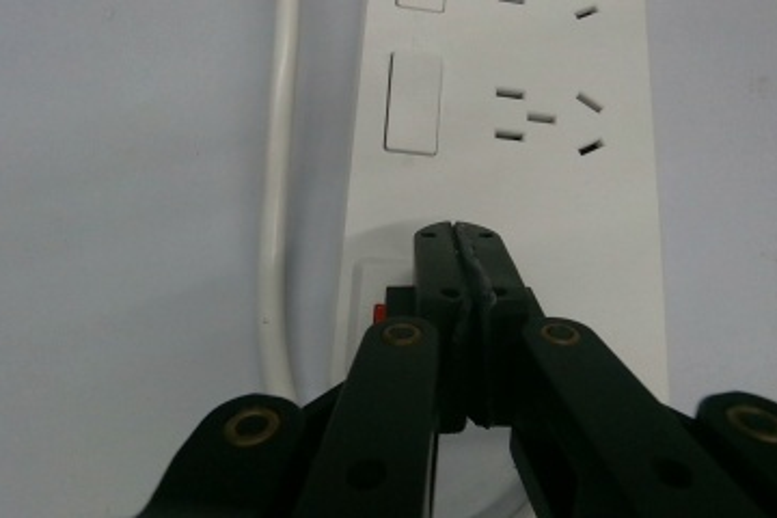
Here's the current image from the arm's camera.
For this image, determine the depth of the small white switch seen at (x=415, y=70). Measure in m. 0.127 m
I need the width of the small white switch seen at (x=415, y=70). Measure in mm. 13 mm
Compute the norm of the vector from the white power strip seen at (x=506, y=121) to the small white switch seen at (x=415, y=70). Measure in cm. 2.9 cm
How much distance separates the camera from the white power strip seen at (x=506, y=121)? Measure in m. 0.128 m
